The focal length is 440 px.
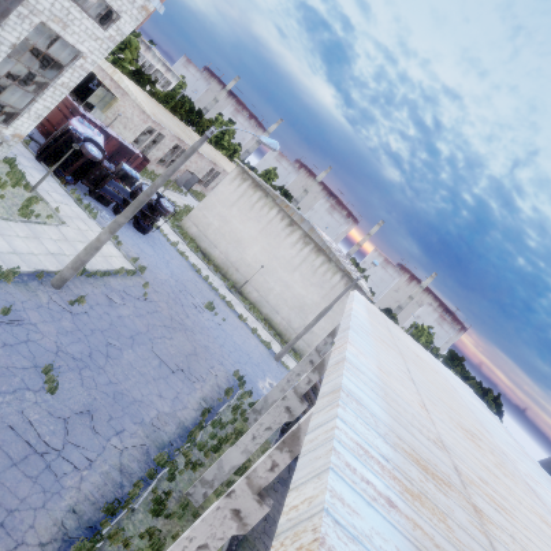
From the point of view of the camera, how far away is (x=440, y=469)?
14.7 ft

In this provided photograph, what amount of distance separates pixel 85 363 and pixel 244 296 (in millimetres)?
21788

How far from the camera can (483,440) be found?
27.6 feet

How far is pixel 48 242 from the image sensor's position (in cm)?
2086

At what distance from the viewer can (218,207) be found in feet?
130

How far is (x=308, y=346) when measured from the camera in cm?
3824

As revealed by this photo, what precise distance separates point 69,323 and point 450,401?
1395cm

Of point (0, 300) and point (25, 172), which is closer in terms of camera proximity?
point (0, 300)

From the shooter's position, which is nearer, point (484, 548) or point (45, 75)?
point (484, 548)

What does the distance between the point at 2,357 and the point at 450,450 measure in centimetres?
1310

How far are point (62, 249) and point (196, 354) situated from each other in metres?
8.15

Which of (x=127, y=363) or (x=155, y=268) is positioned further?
(x=155, y=268)

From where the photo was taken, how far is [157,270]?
2870cm

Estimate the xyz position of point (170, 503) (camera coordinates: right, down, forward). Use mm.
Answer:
(-3092, 6898, 14623)

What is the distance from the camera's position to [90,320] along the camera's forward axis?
741 inches

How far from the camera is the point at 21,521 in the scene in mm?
10909

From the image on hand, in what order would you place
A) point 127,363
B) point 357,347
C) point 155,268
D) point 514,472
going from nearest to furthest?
point 357,347
point 514,472
point 127,363
point 155,268

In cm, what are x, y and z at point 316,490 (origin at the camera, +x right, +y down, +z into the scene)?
(25, 118, 256)

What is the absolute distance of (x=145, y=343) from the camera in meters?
20.7

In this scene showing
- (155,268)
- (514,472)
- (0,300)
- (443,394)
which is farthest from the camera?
(155,268)

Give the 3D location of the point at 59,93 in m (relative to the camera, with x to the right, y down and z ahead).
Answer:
(-10.63, -9.20, 22.45)

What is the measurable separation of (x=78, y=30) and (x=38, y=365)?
14988mm

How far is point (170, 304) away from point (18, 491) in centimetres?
1514
